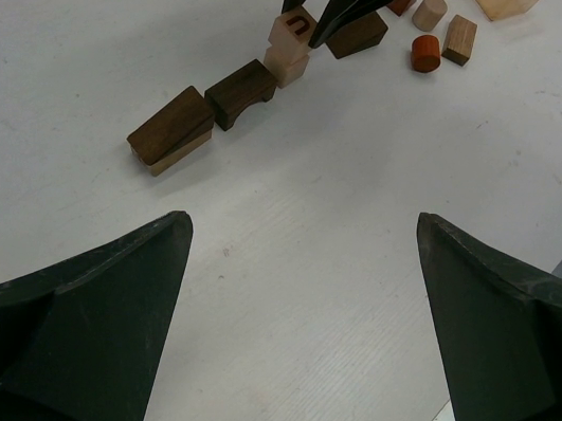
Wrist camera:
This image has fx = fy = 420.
Suppose the orange round block located at (427, 44) stays put and the gripper edges left from the camera's view. Does the gap between them shrink?
(A) no
(B) yes
Answer:
(A) no
Which would be the incorrect pick if the instruction was 'take the one on the left in this view', the tan block located at (293, 29) or the orange round block located at (427, 44)?
(A) the orange round block
(B) the tan block
Answer:
(A) the orange round block
